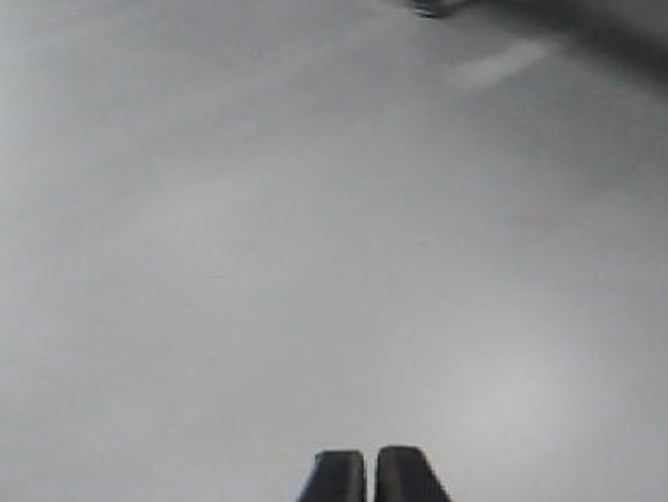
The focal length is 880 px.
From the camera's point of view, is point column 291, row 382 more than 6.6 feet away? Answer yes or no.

No.

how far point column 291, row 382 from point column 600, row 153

Around 3.2 feet.

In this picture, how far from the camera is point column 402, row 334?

Around 5.0 feet.

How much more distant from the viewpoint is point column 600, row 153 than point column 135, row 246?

Around 0.9 feet.

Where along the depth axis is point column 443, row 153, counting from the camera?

Around 6.5 feet.

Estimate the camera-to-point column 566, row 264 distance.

Around 5.5 feet.

